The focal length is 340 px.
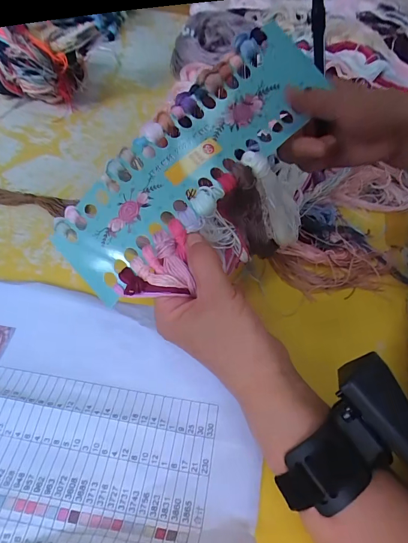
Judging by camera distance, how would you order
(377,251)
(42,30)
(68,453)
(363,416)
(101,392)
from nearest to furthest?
(363,416) < (68,453) < (101,392) < (377,251) < (42,30)

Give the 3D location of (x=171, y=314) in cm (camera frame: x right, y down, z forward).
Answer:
(-2.3, 3.1, 23.9)

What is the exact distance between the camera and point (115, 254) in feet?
0.844

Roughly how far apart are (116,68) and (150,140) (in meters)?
0.517

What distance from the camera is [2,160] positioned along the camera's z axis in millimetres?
461

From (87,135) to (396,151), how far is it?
42.3 cm

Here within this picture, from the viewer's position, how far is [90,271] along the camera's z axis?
0.264 meters

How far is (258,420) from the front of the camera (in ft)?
0.667

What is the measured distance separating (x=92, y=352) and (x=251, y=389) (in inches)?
5.84

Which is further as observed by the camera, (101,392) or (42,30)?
(42,30)

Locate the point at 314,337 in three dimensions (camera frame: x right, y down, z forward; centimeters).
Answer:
(10.1, 6.1, 30.9)

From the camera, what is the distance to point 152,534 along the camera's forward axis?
212 mm

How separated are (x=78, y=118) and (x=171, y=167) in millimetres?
367

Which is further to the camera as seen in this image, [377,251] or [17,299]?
[377,251]

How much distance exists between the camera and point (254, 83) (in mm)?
282

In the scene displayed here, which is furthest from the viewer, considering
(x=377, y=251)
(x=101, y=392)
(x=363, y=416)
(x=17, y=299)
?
(x=377, y=251)

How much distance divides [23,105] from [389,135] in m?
0.559

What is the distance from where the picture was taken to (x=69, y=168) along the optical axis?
46.0 cm

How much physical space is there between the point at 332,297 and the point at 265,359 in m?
0.163

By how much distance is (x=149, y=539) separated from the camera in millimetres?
208

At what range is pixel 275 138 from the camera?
270 mm

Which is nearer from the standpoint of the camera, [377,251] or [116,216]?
[116,216]

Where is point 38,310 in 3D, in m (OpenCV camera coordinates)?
(-0.152, 0.035, 0.308)
